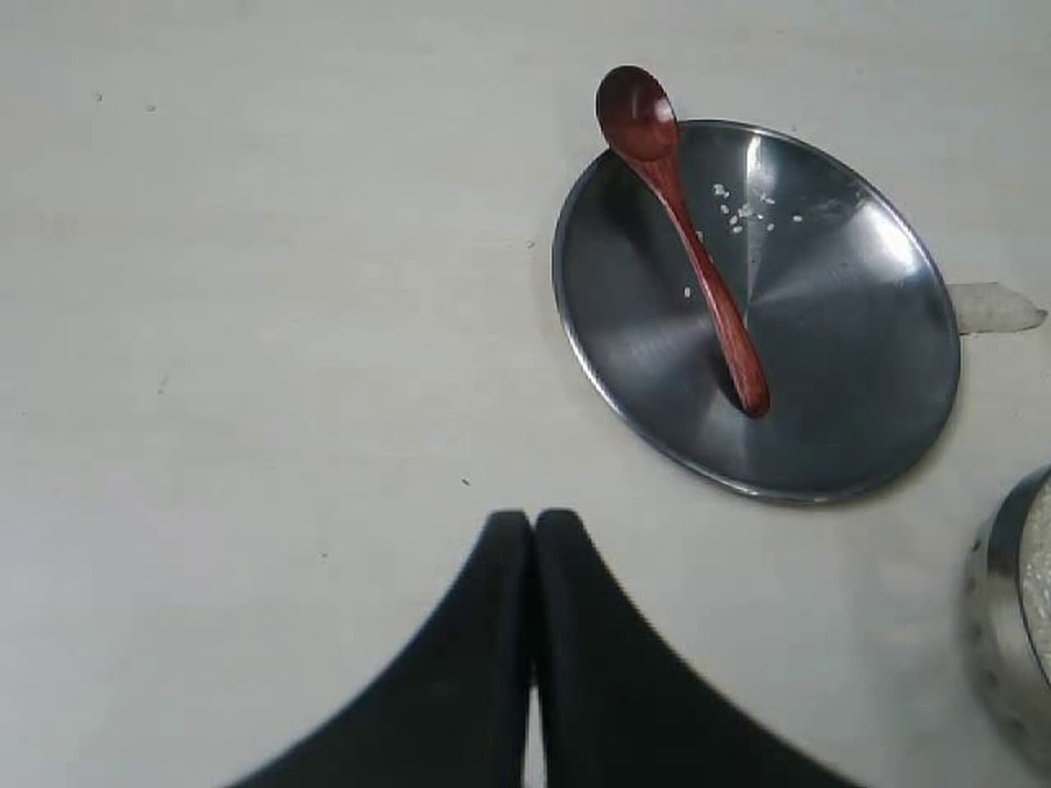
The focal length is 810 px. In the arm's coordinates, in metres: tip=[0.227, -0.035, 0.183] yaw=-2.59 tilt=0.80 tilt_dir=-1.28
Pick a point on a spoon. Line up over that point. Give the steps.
Spoon: pixel (698, 271)
Spot straight below the gripper: (391, 650)
Offset right in the picture: about 0.127 m
Offset up in the picture: about 0.163 m
Picture right, in the arm's axes = (cos(yaw), sin(yaw)) = (cos(-2.59), sin(-2.59)) = (-0.852, -0.524)
Picture up, in the arm's axes = (-sin(yaw), cos(yaw)) = (0.524, -0.852)
Move = offset right * picture right + offset up * picture up = 0.127 * (-0.852, -0.524) + 0.163 * (0.524, -0.852) = (-0.023, -0.205) m
Goal = tip + move = (0.227, -0.035) + (-0.023, -0.205) = (0.204, -0.240) m
Length of the move = sqrt((-0.023)^2 + (-0.205)^2) = 0.206 m
Lined up to begin with (within 0.02 m)? 0.206 >= 0.02, so no
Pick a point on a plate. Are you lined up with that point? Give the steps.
Plate: pixel (854, 363)
Spot straight below the gripper: (391, 650)
Offset right in the picture: about 0.206 m
Offset up in the picture: about 0.129 m
Picture right, in the arm's axes = (cos(yaw), sin(yaw)) = (cos(-2.59), sin(-2.59)) = (-0.852, -0.524)
Picture up, in the arm's axes = (-sin(yaw), cos(yaw)) = (0.524, -0.852)
Move = offset right * picture right + offset up * picture up = 0.206 * (-0.852, -0.524) + 0.129 * (0.524, -0.852) = (-0.108, -0.218) m
Goal = tip + move = (0.227, -0.035) + (-0.108, -0.218) = (0.119, -0.253) m
Length of the move = sqrt((-0.108)^2 + (-0.218)^2) = 0.243 m
Lined up (within 0.02 m)? 0.243 >= 0.02, so no
